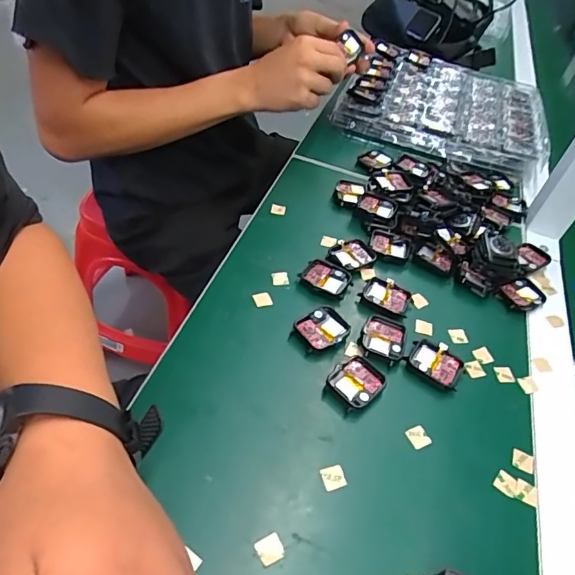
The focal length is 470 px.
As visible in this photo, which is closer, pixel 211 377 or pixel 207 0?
pixel 211 377

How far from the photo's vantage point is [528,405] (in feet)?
1.319

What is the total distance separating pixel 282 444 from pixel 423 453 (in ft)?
0.350

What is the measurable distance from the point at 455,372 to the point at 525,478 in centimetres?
9.2

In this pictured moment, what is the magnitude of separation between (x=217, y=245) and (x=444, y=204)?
37.3cm

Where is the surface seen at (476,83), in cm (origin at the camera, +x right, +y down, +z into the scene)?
(30.4, -32.9, 76.1)

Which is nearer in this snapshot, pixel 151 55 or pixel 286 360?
pixel 286 360

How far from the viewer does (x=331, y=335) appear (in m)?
0.407

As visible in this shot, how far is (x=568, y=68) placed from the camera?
6.990 feet

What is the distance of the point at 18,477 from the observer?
199 mm

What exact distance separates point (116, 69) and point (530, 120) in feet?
1.919

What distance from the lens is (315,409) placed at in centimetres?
36.6

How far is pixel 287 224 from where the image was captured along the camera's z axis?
1.719ft

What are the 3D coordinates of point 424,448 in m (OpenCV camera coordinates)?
(0.104, 0.122, 0.357)

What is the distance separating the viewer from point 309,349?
400 mm

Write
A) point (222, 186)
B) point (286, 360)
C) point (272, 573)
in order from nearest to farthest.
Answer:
point (272, 573) < point (286, 360) < point (222, 186)

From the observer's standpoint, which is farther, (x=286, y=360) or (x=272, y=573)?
(x=286, y=360)

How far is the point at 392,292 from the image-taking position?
1.492ft

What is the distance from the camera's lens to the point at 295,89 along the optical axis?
23.40 inches

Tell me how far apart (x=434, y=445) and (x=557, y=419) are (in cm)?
13.6

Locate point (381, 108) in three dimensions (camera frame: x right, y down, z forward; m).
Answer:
(0.129, -0.245, 0.646)

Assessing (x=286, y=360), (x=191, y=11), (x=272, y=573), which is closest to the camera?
(x=272, y=573)

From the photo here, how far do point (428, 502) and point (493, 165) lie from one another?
1.560 ft
